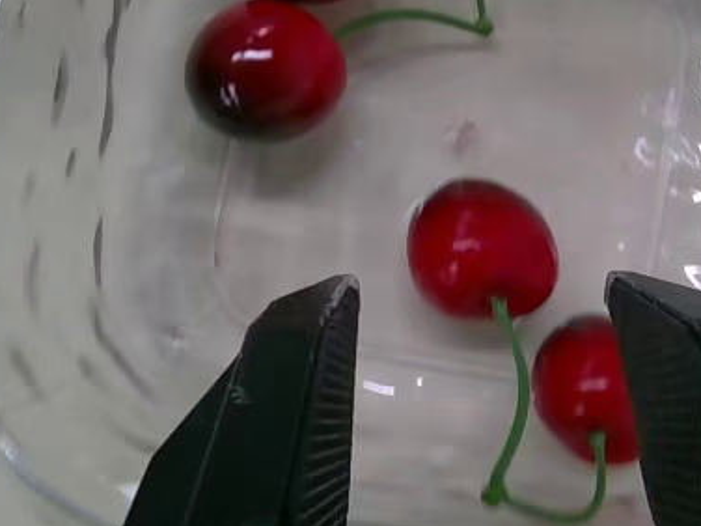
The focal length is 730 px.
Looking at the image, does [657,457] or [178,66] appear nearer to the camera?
[657,457]

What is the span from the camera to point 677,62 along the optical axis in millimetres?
174

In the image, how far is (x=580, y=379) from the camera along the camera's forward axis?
0.143 meters

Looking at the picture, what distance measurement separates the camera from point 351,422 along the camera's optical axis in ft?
0.298

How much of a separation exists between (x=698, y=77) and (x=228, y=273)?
125 mm

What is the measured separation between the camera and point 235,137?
14.8 centimetres

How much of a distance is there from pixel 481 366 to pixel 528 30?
8.1cm

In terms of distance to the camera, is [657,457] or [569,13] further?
[569,13]

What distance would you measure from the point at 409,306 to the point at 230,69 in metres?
0.065

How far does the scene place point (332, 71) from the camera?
14.8 cm

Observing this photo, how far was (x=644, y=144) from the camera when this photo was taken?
0.173m

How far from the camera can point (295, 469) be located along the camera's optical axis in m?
0.065

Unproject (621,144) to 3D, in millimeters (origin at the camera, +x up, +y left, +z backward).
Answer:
(29, -67, -173)

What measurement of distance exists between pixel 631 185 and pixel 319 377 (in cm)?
12.5

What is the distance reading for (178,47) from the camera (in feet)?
0.550

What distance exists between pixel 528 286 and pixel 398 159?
0.045 metres

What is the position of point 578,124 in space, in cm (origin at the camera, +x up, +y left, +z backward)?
(3.4, -5.6, -17.2)

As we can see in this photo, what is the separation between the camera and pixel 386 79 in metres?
0.170

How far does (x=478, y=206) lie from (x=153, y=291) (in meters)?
0.075

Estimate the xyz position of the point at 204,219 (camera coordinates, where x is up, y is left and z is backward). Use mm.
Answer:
(10, 33, -169)

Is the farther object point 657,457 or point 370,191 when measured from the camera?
point 370,191
